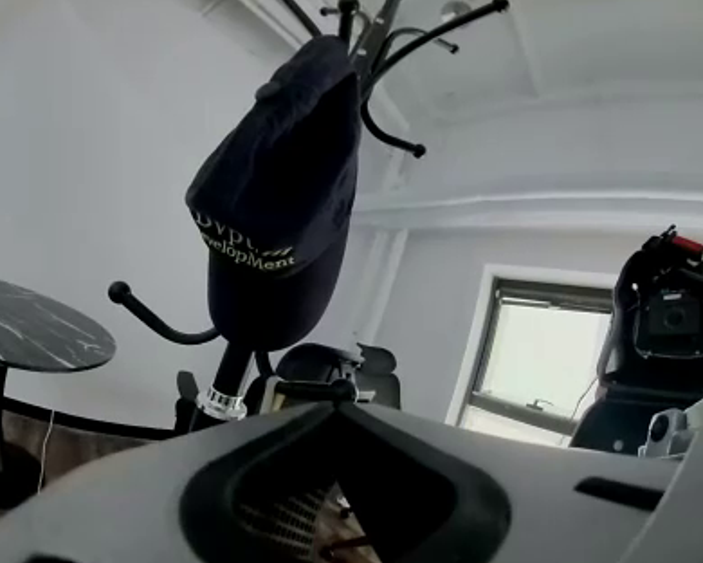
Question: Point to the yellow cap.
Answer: yellow cap not visible

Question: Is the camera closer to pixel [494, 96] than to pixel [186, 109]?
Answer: no

